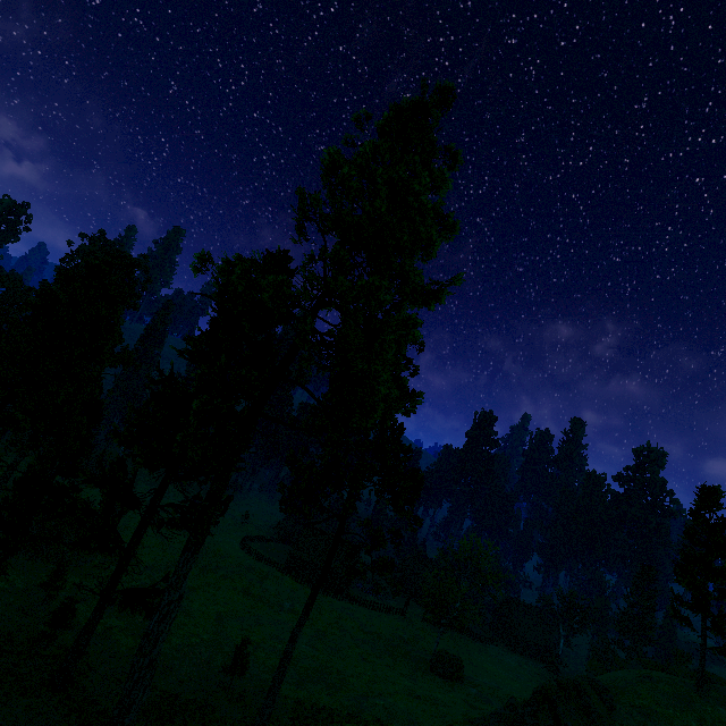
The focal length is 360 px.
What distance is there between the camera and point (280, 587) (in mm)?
51562

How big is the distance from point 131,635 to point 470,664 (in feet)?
149

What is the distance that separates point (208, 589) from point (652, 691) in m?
45.1

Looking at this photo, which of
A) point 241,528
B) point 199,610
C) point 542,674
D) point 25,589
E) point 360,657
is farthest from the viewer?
point 241,528

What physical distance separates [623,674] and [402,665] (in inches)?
894

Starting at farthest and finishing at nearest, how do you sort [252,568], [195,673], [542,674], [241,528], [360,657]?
[241,528] > [542,674] > [252,568] > [360,657] > [195,673]

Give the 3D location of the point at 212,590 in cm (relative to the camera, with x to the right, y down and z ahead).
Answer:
(-1867, 2825, 4509)

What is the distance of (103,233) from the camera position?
2886 inches

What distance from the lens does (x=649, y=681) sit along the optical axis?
29.7 m

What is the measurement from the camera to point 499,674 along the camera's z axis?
5244 cm

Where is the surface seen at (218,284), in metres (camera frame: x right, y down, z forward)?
(-9.61, -5.24, 24.11)

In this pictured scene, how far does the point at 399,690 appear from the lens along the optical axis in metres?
34.7

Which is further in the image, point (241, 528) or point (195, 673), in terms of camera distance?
point (241, 528)

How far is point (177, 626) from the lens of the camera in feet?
114

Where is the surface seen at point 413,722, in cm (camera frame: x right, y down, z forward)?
(413, 2935, 2967)

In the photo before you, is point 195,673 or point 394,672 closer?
point 195,673

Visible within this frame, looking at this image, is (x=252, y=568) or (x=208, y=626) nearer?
(x=208, y=626)

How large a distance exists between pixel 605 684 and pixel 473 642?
4010 cm

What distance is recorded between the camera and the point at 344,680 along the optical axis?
34.8 metres

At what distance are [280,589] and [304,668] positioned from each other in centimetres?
1711

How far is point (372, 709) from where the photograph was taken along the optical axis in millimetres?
30094

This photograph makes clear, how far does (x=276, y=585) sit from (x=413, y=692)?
2375 cm

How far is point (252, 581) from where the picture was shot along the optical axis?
50594 millimetres
